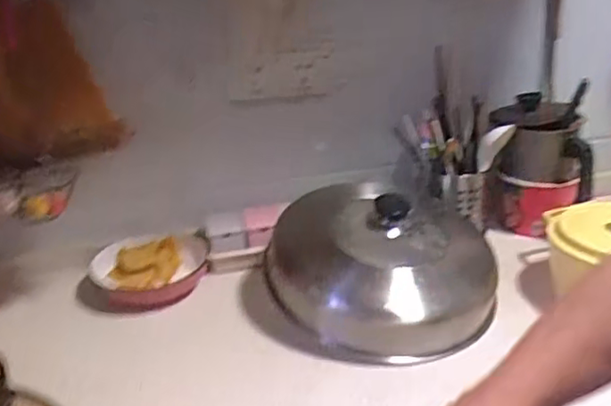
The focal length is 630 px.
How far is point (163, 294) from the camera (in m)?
0.990
